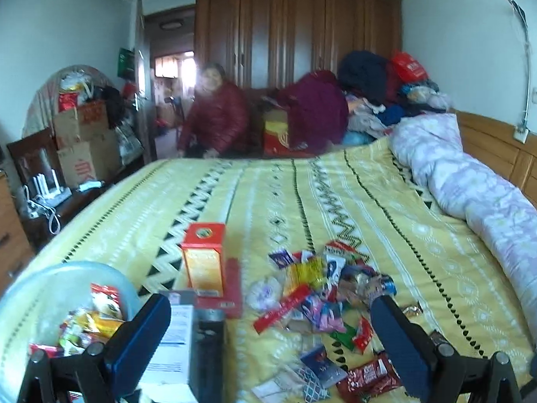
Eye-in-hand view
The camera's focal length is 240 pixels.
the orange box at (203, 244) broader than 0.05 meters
Yep.
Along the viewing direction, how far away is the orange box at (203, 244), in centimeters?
40 centimeters.
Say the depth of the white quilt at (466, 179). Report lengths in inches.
27 inches.
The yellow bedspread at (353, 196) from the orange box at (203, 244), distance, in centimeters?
74 centimeters.
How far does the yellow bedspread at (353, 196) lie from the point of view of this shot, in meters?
0.94 meters.
